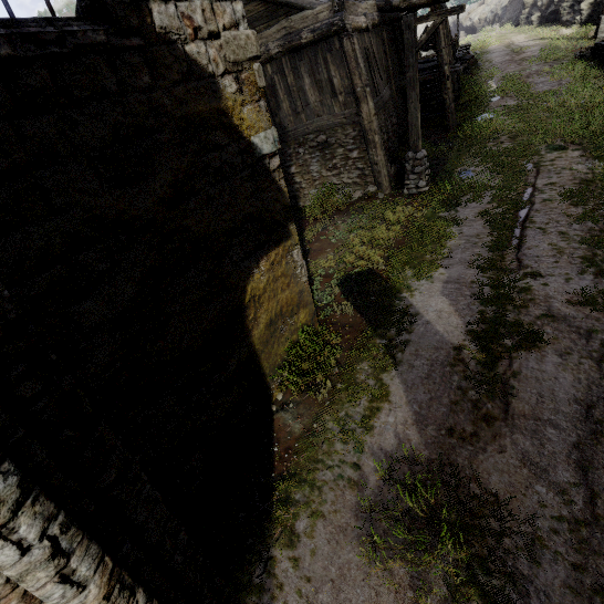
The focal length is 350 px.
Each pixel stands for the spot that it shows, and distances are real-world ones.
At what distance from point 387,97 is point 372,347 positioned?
11.2m

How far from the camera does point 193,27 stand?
4.19m

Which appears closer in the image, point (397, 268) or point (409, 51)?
point (397, 268)

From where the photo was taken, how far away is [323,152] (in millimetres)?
12226

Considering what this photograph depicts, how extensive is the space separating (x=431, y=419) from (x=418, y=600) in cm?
220

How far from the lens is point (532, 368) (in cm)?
567

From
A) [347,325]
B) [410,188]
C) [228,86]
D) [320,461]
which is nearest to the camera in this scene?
[228,86]

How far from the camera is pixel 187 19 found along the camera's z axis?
4.11 meters

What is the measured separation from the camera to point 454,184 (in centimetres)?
1029

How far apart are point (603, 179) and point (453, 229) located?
414 cm

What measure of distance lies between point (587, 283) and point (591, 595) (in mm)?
5048

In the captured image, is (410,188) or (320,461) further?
(410,188)

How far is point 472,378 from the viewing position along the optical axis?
18.8 ft

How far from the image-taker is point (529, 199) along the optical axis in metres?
9.37

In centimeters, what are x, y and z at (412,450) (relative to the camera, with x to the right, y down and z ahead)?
(160, 216, 525)

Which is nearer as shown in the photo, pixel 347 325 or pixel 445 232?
pixel 347 325

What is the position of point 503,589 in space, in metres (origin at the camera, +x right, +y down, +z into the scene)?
(2.16, 3.07, 3.93)

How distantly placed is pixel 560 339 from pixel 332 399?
395 centimetres

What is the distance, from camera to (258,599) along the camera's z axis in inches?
177

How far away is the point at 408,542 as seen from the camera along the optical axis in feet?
14.6

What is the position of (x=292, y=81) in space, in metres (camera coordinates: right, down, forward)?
(-0.31, -7.17, 11.19)

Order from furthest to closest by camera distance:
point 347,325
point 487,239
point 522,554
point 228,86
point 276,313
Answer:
point 487,239 > point 347,325 > point 276,313 > point 228,86 > point 522,554

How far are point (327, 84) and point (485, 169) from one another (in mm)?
5727
